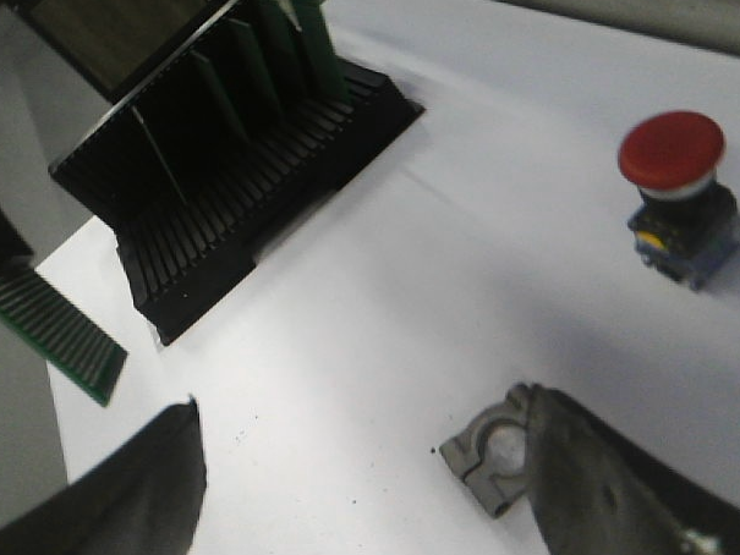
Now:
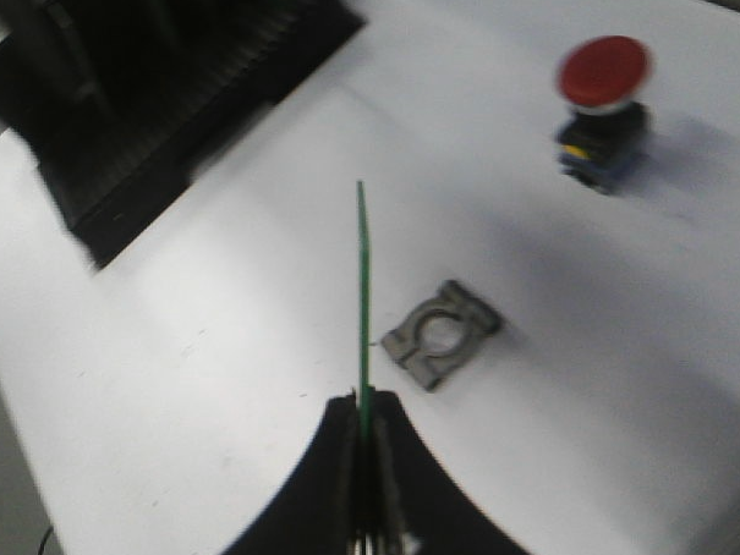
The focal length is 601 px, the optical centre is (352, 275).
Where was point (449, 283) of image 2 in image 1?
[519, 386]
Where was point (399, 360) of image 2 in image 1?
[461, 474]
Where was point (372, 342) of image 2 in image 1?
[431, 449]
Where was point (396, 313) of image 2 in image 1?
[459, 417]
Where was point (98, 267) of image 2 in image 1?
[164, 343]
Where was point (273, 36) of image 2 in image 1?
[339, 123]
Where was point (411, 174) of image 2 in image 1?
[475, 262]
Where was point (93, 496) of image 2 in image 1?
out of view
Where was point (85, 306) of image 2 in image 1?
[146, 387]
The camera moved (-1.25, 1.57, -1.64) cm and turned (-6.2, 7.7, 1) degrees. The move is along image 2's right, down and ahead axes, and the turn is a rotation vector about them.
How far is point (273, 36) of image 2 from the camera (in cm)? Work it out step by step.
Same point in image 1: (339, 123)
Lens distortion: small
Without the rotation = (339, 123) rotated by (6.2, -7.7, -1) degrees = (252, 50)
Shift in x = 252 - 273 = -21 px
Pixels from centre = 252 - 352 = -100 px
Depth = (focal length · move right - pixels from centre · move ahead) / shift = (601 · (-1.25) - (-100) · (-1.64)) / (-21) = (-751.25 - 164) / (-21) = -915.25 / (-21) = 43.6 cm
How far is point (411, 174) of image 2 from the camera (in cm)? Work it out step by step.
Same point in image 1: (475, 262)
Lens distortion: small
Without the rotation = (475, 262) rotated by (6.2, -7.7, -1) degrees = (392, 196)
Shift in y = 196 - 174 = 22 px
Pixels from centre = 196 - 275 = -79 px
Depth = (focal length · move down - pixels from centre · move ahead) / shift = (601 · 1.57 - (-79) · (-1.64)) / 22 = (943.57 - 129.56) / 22 = 814.01 / 22 = 37.0 cm
